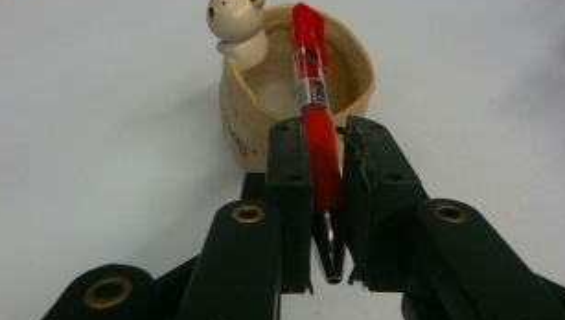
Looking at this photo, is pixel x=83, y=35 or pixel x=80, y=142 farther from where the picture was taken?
pixel x=83, y=35
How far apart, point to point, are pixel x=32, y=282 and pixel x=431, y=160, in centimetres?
about 24 cm
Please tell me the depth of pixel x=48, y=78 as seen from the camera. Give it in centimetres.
about 27 cm
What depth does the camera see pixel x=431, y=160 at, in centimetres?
about 26 cm
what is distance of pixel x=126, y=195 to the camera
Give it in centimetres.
about 23 cm
